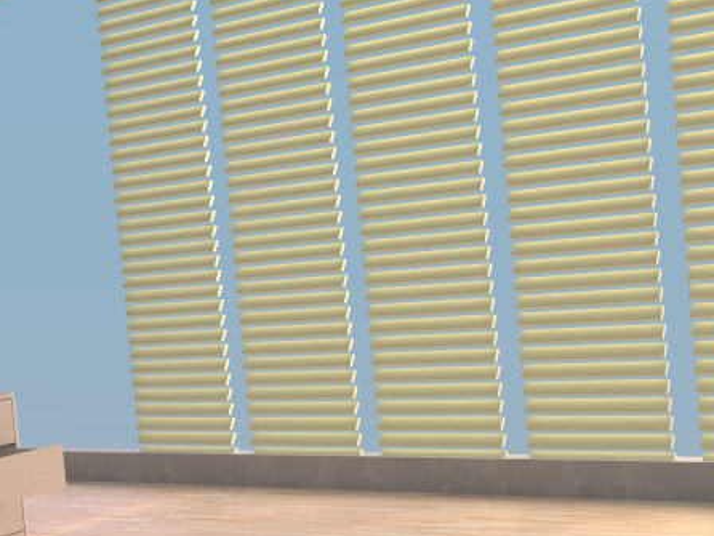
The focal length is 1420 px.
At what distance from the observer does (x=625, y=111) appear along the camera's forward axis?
5097mm

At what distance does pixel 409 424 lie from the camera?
563 cm

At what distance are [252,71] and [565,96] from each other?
1.38 metres

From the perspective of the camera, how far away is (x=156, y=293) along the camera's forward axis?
6284 millimetres

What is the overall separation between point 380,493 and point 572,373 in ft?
3.03

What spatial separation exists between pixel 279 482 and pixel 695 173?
6.95 ft

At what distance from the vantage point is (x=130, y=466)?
20.9 ft

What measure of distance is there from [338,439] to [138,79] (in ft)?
5.99

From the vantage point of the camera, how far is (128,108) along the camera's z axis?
6.30m

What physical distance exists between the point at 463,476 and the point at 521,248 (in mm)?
895

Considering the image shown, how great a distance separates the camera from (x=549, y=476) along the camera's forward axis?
529cm

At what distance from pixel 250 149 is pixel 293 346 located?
2.76 feet

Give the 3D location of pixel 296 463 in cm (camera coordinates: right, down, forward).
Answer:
(-25, 81, 588)

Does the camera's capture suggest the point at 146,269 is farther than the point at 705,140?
Yes

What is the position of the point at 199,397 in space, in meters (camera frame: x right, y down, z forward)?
(-0.69, 0.57, 6.17)

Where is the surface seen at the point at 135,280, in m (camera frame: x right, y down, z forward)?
(-1.00, 0.06, 6.34)

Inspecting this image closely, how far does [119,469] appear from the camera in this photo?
6.42 m

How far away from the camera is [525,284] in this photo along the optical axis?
5336 millimetres

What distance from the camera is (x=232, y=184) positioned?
6006 millimetres
